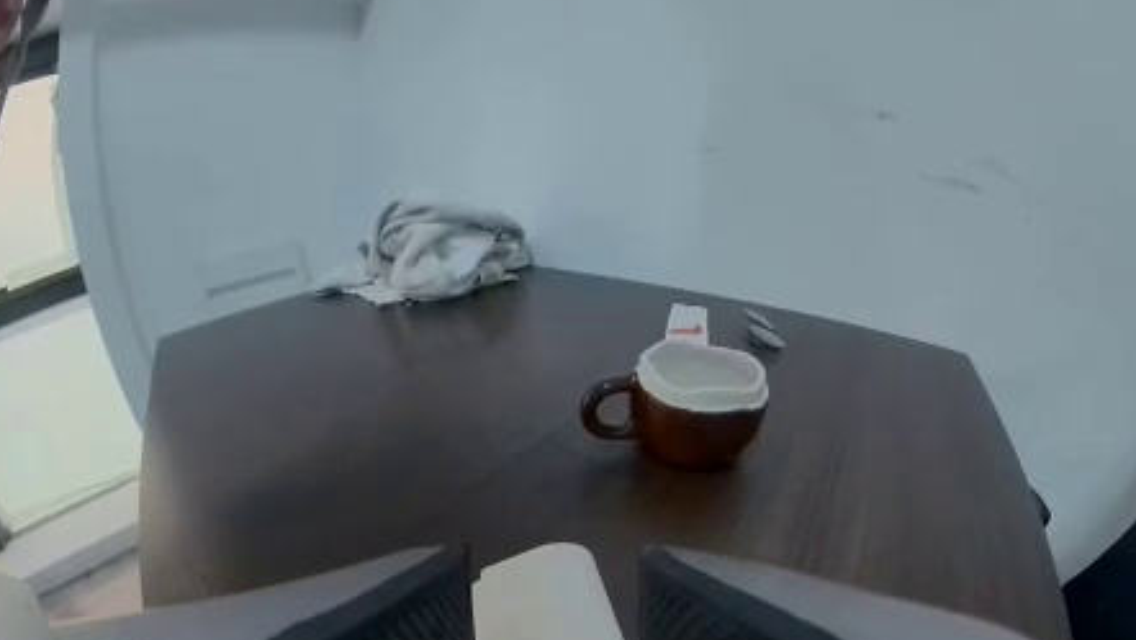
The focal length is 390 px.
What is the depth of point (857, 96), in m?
0.45
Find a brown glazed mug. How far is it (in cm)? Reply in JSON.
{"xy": [692, 397], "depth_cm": 25.6}
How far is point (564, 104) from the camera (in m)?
0.80
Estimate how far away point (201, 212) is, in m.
1.09
